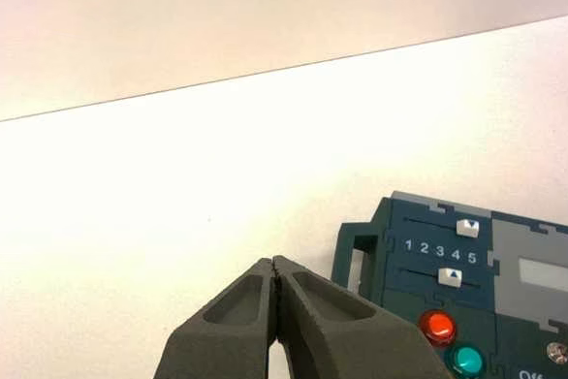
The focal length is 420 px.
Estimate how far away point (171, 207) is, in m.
0.529
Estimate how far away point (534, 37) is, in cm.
68.9
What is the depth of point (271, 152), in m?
0.572
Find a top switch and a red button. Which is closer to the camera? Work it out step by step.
Top switch: pixel (467, 224), depth ≈ 40.8 cm
Red button: pixel (435, 323), depth ≈ 36.3 cm
Compare the depths: 36.3 < 40.8
Answer: red button
